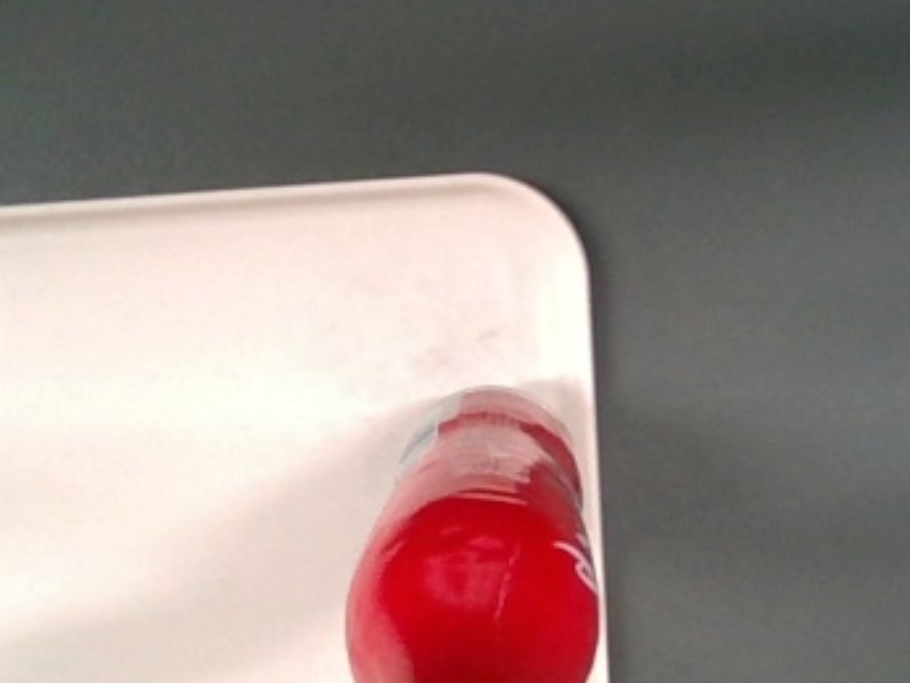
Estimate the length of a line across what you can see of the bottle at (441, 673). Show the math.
Physical size ≈ 4.0 cm
Endpoints: (354, 673), (586, 673)
Size in pixels = 586 - 354 = 232 px
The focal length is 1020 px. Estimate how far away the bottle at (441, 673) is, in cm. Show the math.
Distance from the camera = focal length × physical size / size in pixels = 1020 × 4.0 / 232 = 17.6 cm
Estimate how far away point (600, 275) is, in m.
0.33
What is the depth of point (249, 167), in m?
0.32
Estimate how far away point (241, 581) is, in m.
0.34
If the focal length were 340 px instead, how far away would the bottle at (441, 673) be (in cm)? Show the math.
Distance from the camera = focal length × physical size / size in pixels = 340 × 4.0 / 232 = 5.9 cm
